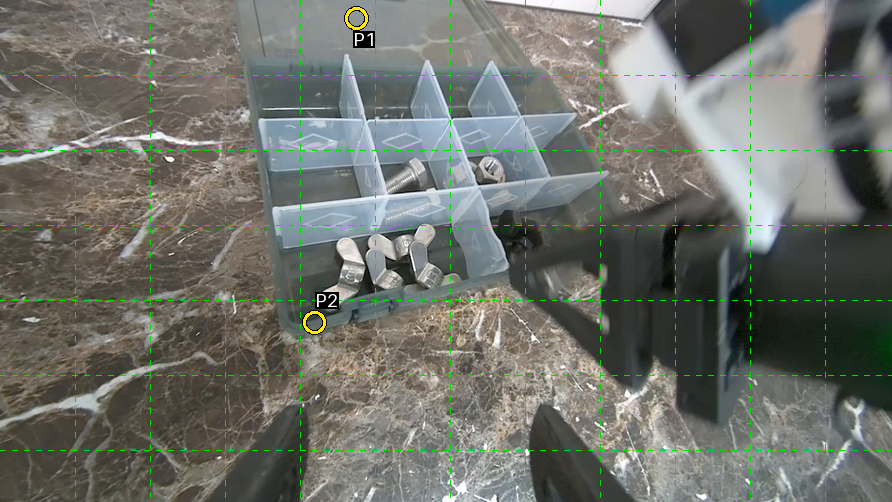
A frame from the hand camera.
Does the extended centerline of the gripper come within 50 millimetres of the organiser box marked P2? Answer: No
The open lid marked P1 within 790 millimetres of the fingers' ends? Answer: Yes
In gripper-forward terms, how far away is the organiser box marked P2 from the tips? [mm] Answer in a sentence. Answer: That'd be 89 millimetres.
